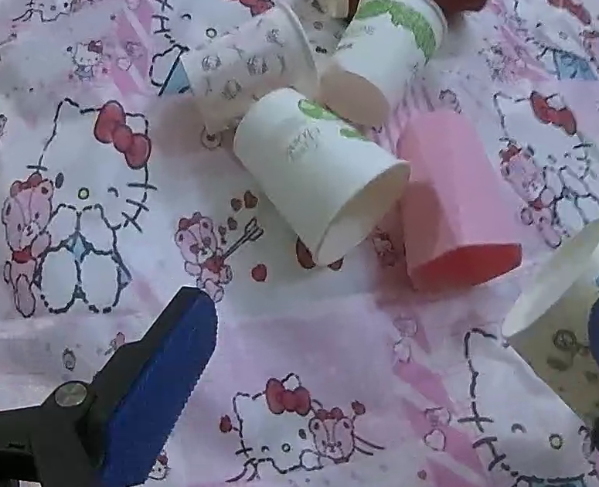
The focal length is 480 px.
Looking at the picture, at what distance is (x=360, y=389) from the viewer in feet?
0.816

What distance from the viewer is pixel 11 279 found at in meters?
0.236

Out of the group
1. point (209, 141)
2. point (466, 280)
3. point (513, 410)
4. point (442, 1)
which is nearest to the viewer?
point (513, 410)

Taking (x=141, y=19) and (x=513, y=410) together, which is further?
(x=141, y=19)

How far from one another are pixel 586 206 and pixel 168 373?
0.318m

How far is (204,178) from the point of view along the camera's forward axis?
11.37 inches

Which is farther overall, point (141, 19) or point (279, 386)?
point (141, 19)

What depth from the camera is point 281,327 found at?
25.8 cm

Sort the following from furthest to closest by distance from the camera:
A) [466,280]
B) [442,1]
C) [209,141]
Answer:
[442,1] → [209,141] → [466,280]

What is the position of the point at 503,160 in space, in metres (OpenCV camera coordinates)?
(0.144, -0.057, 0.313)

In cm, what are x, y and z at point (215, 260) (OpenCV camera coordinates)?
(-4.8, 1.1, 27.1)

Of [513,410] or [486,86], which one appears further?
[486,86]

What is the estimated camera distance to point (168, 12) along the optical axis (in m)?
0.324

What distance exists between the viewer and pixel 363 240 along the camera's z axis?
28.2 cm

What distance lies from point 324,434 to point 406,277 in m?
0.104

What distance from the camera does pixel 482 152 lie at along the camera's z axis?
266mm

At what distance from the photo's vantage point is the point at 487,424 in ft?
0.761

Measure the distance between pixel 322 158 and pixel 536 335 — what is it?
0.134 meters

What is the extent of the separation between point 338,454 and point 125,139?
8.61 inches

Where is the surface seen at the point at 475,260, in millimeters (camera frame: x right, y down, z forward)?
(92, 10, 240)

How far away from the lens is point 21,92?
27.8 centimetres

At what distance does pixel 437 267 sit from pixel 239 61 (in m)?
0.157

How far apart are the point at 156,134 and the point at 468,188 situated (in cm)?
19.5
